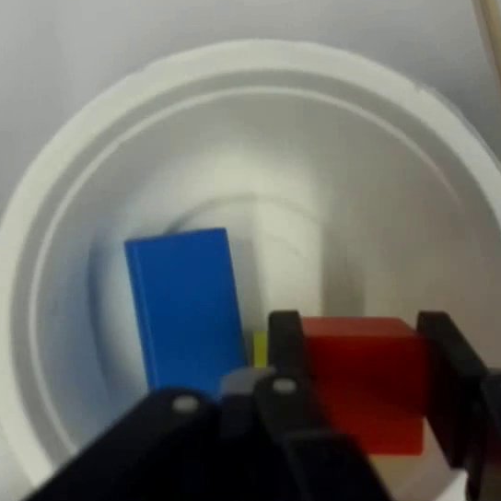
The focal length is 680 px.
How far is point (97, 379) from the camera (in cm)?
23.5
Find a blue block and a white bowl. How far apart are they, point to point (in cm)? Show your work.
Blue block: at (178, 263), depth ≈ 21.8 cm
White bowl: at (263, 137), depth ≈ 21.3 cm
Offset across the image ≈ 4.8 cm
Depth offset = 21.8 - 21.3 = 0.5 cm
Straight-line distance = sqrt(offset across the image^2 + depth offset^2) = sqrt(4.8^2 + 0.5^2) = 4.8 cm
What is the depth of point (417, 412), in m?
0.15
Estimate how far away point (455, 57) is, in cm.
25.1
